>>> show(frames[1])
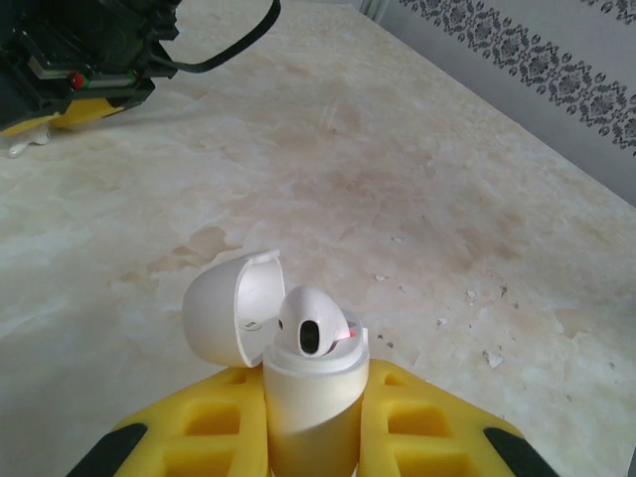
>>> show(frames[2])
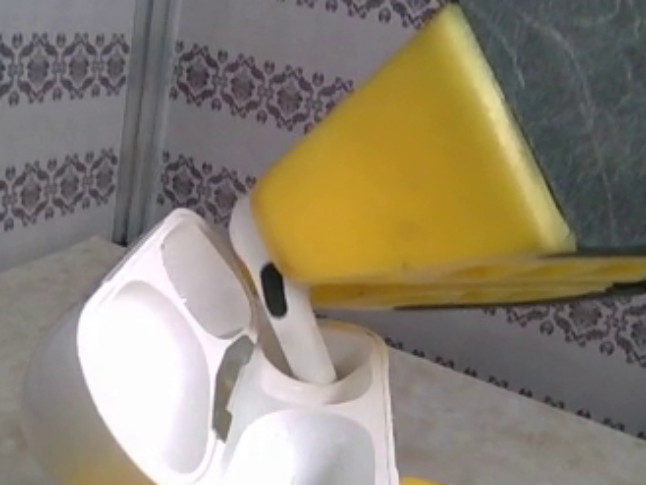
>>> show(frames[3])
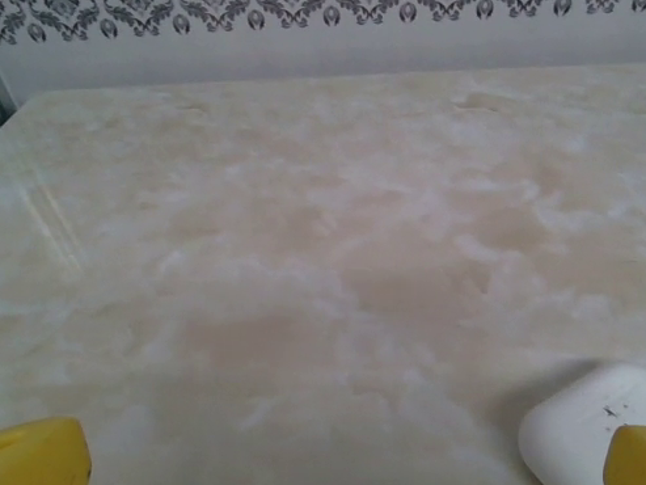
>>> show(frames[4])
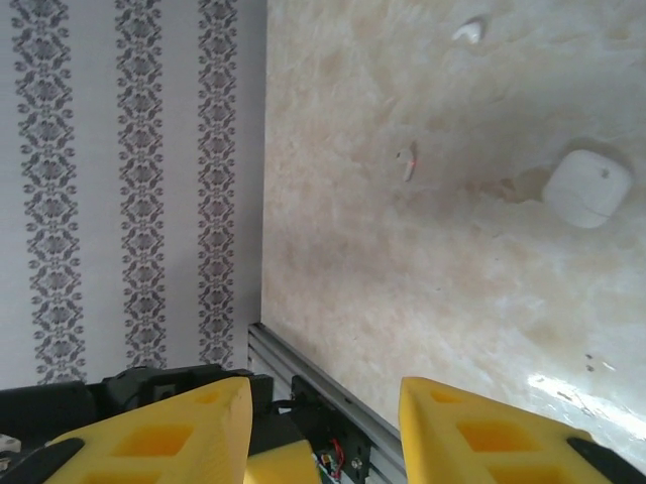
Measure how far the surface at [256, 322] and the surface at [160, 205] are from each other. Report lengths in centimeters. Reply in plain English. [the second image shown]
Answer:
I'd say 86.8 centimetres.
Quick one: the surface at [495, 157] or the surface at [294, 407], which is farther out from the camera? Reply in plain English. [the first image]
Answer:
Probably the surface at [495, 157].
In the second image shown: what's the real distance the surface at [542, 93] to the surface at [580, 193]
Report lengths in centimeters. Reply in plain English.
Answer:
That's roughly 1.3 centimetres.
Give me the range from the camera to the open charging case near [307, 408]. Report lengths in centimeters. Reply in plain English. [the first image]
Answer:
It's 7.0 centimetres away.
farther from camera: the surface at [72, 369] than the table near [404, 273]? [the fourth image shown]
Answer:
yep
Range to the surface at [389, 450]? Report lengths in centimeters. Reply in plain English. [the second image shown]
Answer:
About 8.7 centimetres from the camera.
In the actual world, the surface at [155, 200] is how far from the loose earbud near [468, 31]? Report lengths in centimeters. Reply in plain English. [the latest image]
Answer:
approx 57.4 centimetres
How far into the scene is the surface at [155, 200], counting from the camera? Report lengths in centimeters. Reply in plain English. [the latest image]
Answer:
71.2 centimetres from the camera.
